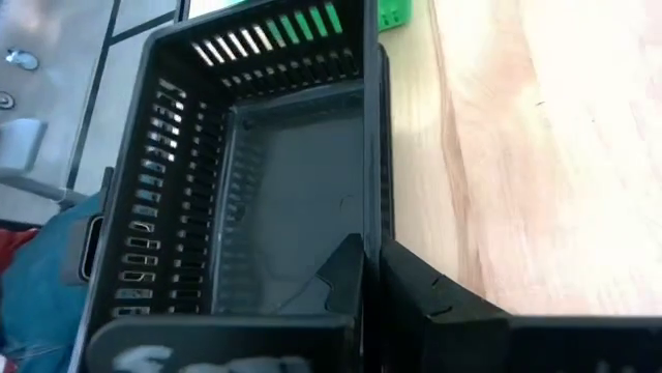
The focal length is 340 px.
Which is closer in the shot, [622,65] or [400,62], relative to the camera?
[622,65]

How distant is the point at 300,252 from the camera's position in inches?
6.35

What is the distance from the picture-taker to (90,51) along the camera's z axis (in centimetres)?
206.2

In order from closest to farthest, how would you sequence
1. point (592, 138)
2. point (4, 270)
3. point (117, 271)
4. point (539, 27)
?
point (117, 271), point (592, 138), point (539, 27), point (4, 270)

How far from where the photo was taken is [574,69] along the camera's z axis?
0.591 feet

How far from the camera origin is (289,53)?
0.168 meters

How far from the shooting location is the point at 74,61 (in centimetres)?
210.4

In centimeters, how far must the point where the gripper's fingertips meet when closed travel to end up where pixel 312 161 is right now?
7.6

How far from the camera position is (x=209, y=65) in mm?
178

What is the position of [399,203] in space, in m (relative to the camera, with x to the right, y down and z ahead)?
(0.040, 0.008, 0.197)

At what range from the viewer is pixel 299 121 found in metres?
0.185

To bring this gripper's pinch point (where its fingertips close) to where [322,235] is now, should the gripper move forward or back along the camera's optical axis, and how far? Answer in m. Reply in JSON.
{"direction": "forward", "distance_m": 0.051}

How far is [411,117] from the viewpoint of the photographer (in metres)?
0.210

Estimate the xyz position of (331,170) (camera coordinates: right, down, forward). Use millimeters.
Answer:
(0, -9, 169)

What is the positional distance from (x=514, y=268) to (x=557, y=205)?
0.125 feet

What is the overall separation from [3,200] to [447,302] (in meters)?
2.596

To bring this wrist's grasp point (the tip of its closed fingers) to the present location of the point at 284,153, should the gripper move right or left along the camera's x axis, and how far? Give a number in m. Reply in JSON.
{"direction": "left", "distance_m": 0.036}

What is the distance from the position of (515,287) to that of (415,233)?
5.5cm

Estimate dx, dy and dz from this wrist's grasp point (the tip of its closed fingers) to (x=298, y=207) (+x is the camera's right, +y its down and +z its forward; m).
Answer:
(-0.028, -0.009, 0.060)

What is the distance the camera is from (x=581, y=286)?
152 mm

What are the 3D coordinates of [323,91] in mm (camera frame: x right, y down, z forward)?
(-5, -53, 183)

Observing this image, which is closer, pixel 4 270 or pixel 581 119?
pixel 581 119

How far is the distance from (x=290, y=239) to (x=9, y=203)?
7.965 ft

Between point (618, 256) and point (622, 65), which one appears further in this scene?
point (622, 65)

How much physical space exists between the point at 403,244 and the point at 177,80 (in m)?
0.151

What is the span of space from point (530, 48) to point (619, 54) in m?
0.042

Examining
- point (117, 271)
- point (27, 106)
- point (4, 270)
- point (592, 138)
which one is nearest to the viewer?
point (117, 271)
